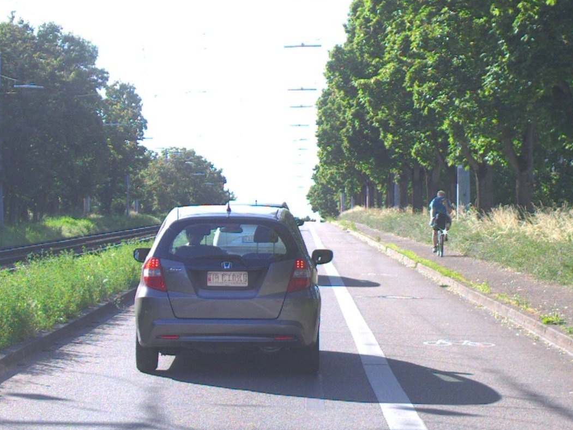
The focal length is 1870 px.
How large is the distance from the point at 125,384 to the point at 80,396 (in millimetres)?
1131

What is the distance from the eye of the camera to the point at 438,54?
166 feet

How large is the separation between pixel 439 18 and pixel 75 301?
28.0 meters

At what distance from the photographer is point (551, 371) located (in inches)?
702

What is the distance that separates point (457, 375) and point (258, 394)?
2.62 metres

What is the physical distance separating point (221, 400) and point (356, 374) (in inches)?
109

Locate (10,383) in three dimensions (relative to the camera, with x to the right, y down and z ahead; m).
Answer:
(-2.34, 1.42, 15.75)

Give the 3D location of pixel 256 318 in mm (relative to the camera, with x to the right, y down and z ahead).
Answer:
(-252, 867, 15761)

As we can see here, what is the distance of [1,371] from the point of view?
51.4ft

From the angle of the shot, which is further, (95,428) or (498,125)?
(498,125)

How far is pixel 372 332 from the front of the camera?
22.4m

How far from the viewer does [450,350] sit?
20045mm

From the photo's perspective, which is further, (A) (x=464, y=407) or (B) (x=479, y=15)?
(B) (x=479, y=15)

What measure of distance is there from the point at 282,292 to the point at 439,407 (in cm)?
197

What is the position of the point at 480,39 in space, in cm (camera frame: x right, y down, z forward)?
(428, -386, 4162)

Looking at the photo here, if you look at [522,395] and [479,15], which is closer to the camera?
[522,395]

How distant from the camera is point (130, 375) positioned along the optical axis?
53.5 feet

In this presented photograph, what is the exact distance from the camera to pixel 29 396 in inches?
585

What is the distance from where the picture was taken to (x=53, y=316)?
788 inches

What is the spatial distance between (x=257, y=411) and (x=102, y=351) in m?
5.43

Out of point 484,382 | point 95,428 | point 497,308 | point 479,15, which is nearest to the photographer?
point 95,428

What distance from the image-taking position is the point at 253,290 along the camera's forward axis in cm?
1585

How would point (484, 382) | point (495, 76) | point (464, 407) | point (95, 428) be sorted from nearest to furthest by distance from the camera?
1. point (95, 428)
2. point (464, 407)
3. point (484, 382)
4. point (495, 76)
